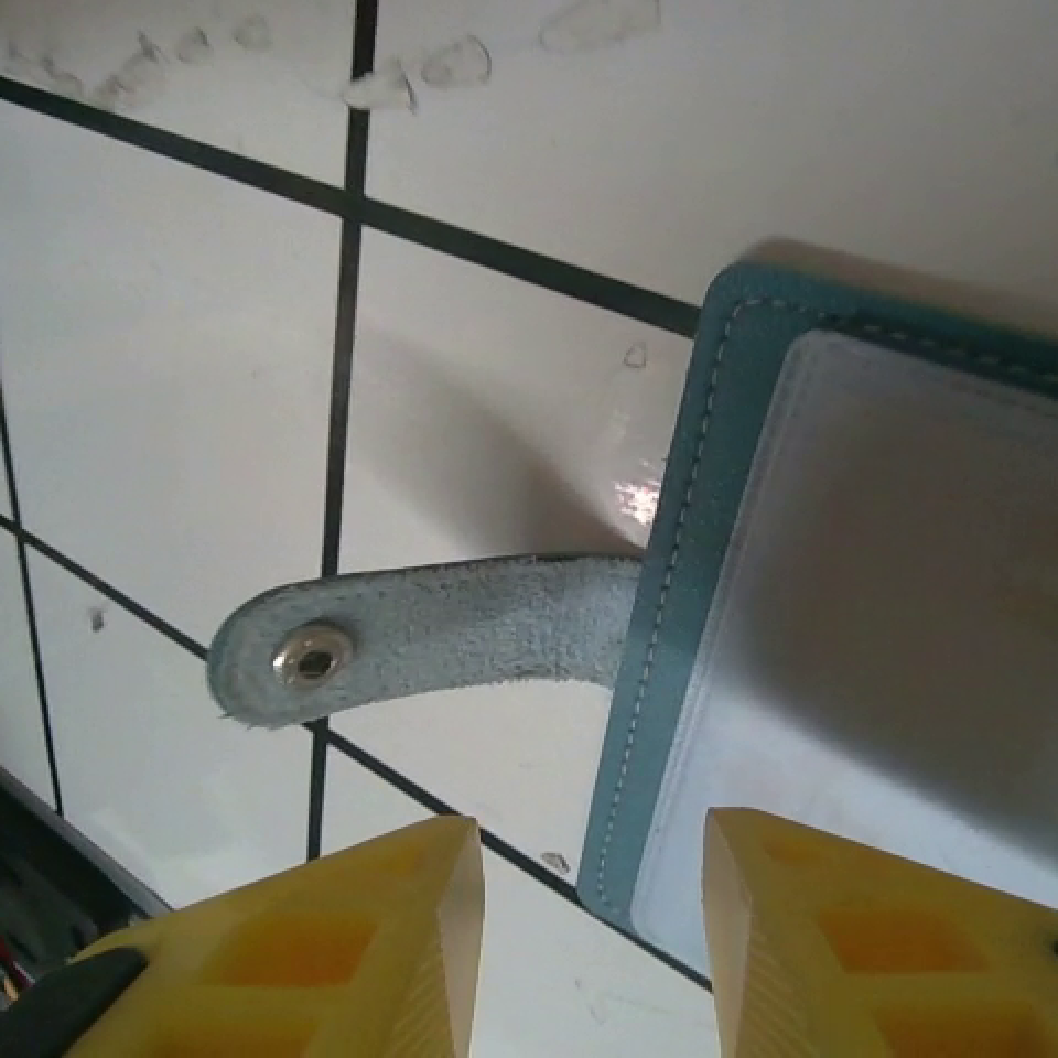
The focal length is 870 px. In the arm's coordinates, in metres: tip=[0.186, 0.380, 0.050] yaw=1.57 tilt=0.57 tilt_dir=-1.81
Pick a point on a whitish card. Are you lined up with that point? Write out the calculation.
Whitish card: at (970, 618)
Going straight down, the gripper lands at: (703, 734)
Offset right in the picture ≈ 0.031 m
Offset up in the picture ≈ 0.024 m
Picture right, in the arm's axes = (cos(yaw), sin(yaw)) = (cos(1.57), sin(1.57)) = (0.001, 1.000)
Picture up, in the arm's axes = (-sin(yaw), cos(yaw)) = (-1.000, 0.001)
Move = offset right × picture right + offset up × picture up = 0.031 × (0.001, 1.000) + 0.024 × (-1.000, 0.001) = (-0.024, 0.031) m
Goal = tip + move = (0.186, 0.380) + (-0.024, 0.031) = (0.162, 0.411) m
Distance to move = √((-0.024)² + 0.031²) = 0.039 m
Lined up (within 0.02 m)? 0.039 ≥ 0.02, so no
